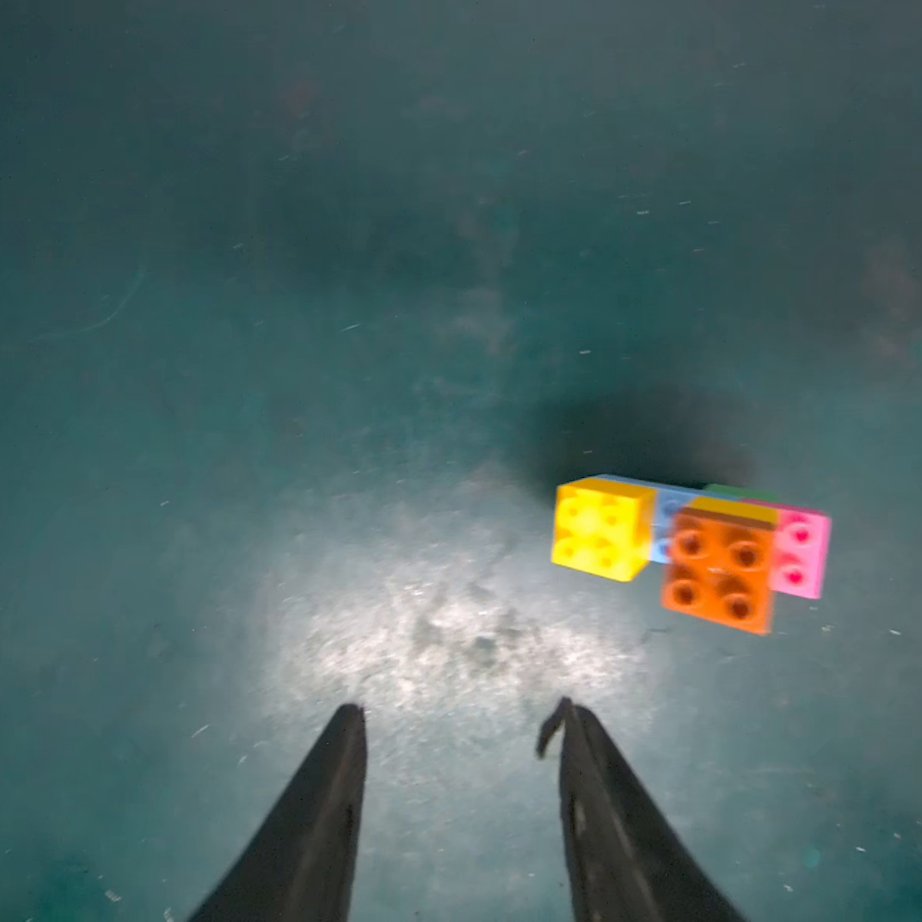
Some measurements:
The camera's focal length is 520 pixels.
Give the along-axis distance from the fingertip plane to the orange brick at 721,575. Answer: 73 millimeters.
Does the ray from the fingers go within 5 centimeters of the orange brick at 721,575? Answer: No.
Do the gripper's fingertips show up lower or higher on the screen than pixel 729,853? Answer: Higher.
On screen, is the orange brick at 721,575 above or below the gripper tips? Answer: Above.
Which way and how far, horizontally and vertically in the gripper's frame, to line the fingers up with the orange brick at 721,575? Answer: Right: 86 millimeters, down: 24 millimeters.
